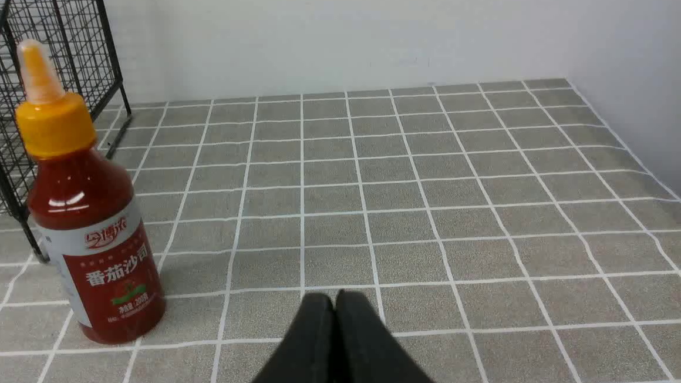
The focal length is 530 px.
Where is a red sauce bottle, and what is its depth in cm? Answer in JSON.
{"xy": [97, 238], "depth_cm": 27.5}
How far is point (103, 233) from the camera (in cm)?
27.5
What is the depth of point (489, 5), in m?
0.539
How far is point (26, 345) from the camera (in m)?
0.325
